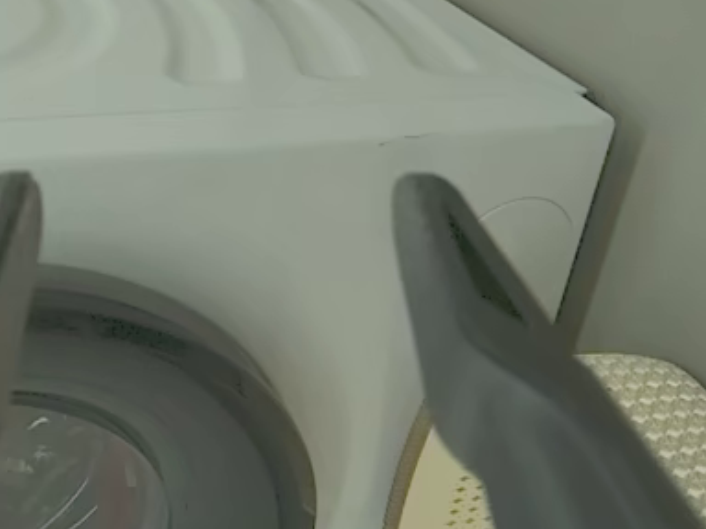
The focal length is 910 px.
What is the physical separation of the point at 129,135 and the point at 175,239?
0.07 metres

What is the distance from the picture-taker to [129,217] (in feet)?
1.64

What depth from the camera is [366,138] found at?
21.71 inches

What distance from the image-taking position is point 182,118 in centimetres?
53.2

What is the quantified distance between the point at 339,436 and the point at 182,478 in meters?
0.13

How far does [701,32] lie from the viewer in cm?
59.5

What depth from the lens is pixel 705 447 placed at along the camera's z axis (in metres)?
0.57

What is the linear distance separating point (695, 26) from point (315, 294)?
0.944 feet

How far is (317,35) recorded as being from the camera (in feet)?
2.33

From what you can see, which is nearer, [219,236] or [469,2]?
[219,236]

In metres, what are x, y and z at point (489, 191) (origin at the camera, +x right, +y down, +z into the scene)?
(0.084, -0.047, 0.601)

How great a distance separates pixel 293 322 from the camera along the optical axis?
1.941ft

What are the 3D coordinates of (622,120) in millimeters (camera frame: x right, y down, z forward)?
(181, -101, 660)

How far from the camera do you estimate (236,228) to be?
53.4 cm

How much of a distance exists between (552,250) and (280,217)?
8.23 inches

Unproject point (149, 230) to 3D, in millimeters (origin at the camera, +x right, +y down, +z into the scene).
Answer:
(-116, -19, 510)

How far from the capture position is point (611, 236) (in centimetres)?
67.9

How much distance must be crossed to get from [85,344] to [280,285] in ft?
0.44

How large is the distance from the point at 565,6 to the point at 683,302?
0.763ft

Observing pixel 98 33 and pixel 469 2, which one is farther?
pixel 469 2
